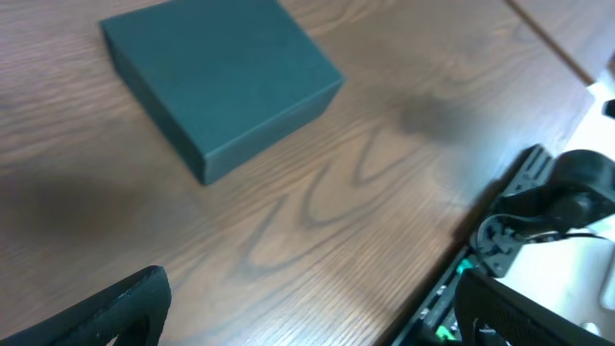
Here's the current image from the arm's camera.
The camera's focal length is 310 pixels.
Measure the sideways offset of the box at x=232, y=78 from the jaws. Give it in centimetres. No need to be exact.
Should be 8 centimetres left.

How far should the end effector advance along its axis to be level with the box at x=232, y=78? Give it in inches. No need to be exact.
That'd be 11 inches.

